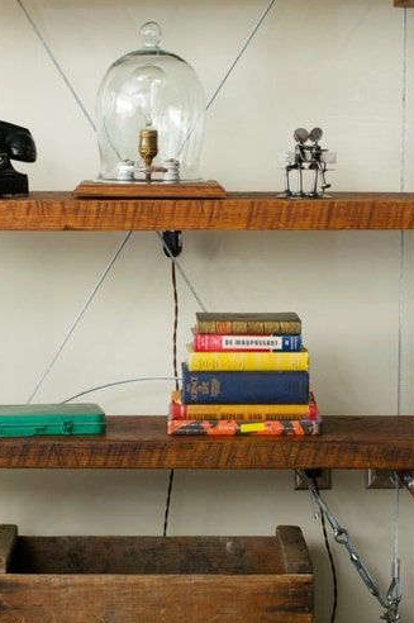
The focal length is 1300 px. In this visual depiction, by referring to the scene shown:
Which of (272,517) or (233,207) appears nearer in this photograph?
(233,207)

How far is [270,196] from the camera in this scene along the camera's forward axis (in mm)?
2193

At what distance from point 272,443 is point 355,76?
2.35 ft

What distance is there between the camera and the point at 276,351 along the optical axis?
2.17m

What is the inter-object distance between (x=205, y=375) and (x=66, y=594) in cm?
42

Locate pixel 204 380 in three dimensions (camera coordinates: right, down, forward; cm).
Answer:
(0, 11, 216)

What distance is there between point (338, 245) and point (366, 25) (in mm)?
411

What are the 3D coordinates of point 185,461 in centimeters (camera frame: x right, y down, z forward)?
(-4, 24, 214)

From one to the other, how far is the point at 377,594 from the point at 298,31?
102 centimetres

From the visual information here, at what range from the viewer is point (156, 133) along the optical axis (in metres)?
2.24

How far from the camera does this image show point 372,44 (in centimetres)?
239

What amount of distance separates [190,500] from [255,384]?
41 cm

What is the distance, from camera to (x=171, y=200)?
6.80 feet

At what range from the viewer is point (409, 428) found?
2278 millimetres

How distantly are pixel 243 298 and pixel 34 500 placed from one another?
55cm

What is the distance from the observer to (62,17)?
2.36 metres

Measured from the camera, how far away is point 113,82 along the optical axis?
2253 mm

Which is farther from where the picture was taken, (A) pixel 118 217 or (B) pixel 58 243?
(B) pixel 58 243

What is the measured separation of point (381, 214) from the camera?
2084 mm

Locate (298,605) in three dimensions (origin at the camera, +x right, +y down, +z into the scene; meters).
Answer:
(0.15, 0.48, 2.16)

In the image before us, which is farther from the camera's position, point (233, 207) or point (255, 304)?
point (255, 304)
